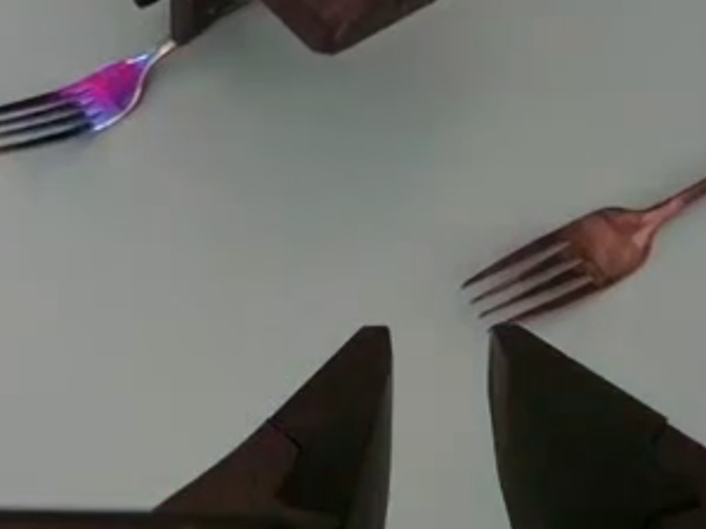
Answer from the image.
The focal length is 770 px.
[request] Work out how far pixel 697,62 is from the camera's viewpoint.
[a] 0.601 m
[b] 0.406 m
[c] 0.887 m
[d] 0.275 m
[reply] [d] 0.275 m
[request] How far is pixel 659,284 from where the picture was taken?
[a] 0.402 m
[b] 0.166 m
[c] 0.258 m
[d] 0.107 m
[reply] [c] 0.258 m
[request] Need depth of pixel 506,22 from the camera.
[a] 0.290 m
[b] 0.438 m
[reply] [a] 0.290 m
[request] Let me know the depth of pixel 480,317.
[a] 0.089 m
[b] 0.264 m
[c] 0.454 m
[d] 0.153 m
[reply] [b] 0.264 m
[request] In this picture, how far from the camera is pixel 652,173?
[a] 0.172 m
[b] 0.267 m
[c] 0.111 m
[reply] [b] 0.267 m
